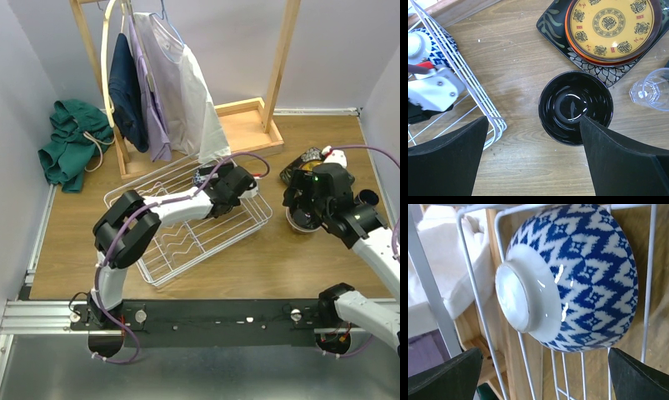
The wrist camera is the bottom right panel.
From where the picture was taken, the blue bowl at (x=581, y=270) is about 12.6 centimeters away.
The blue bowl at (x=581, y=270) has a width of 9.8 centimeters.
